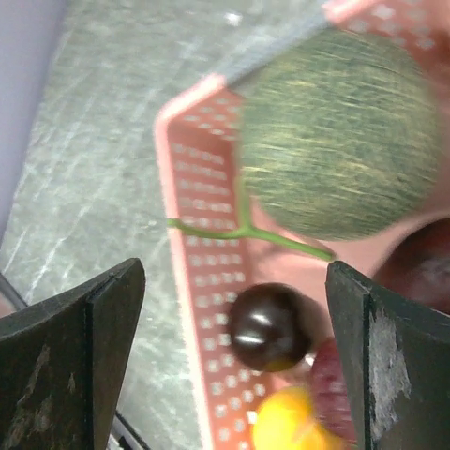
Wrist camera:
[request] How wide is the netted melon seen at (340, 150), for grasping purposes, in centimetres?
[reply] 10.0 cm, roughly.
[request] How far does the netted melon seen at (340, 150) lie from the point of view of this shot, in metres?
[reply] Its depth is about 0.168 m.
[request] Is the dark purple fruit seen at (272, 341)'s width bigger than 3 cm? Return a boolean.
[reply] true
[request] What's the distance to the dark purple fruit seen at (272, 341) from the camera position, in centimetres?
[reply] Roughly 24.5 cm from the viewpoint.
